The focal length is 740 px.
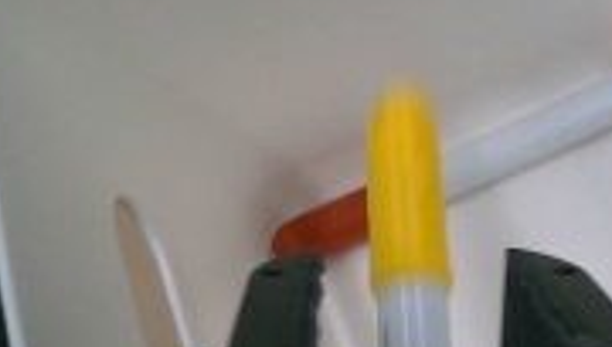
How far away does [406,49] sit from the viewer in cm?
21.4

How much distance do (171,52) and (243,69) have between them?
0.023m

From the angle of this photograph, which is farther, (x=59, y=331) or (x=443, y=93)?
(x=443, y=93)

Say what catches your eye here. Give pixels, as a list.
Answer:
- yellow cap (409,202)

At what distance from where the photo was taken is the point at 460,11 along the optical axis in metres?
0.209

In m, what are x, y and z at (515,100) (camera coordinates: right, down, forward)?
(0.068, -0.024, 0.241)

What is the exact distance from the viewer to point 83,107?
16.4 centimetres

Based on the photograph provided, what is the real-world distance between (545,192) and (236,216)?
0.099m

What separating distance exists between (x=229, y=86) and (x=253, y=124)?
19mm

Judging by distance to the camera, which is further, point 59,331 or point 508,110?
point 508,110

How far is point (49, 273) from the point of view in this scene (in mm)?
128

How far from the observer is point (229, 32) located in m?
0.186

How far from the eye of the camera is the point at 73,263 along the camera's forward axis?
13.8 cm

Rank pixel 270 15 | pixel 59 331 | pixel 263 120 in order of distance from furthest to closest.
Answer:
pixel 263 120 → pixel 270 15 → pixel 59 331

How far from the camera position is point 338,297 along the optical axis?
234mm

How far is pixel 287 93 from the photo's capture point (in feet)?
0.695

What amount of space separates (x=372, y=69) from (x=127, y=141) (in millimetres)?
75

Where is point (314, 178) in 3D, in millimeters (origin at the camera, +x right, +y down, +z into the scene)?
(3, 2, 243)
